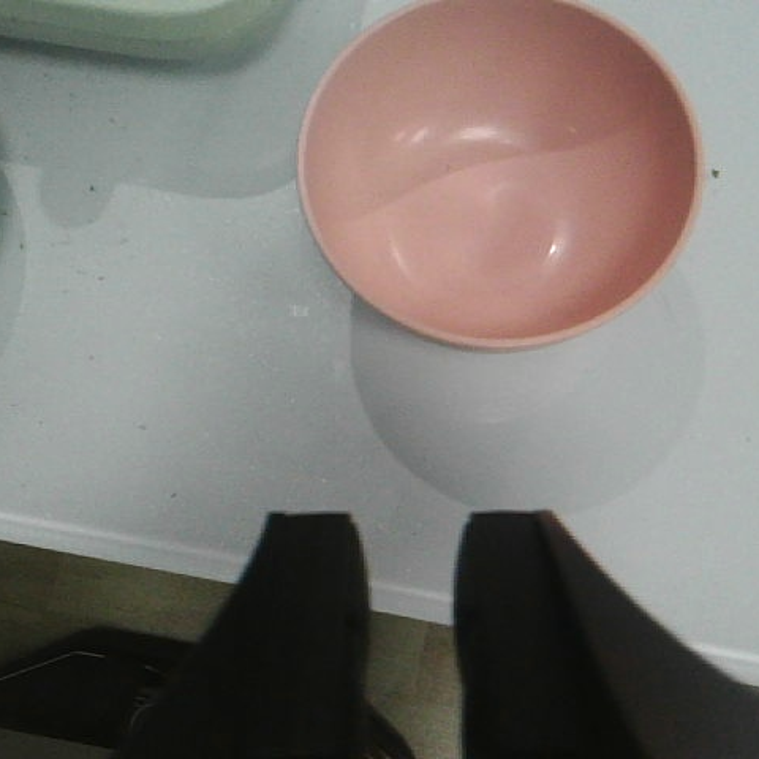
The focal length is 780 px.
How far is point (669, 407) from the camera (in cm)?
29.6
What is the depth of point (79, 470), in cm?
29.7
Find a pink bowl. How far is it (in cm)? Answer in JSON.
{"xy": [502, 173], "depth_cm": 31.4}
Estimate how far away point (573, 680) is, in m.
0.078
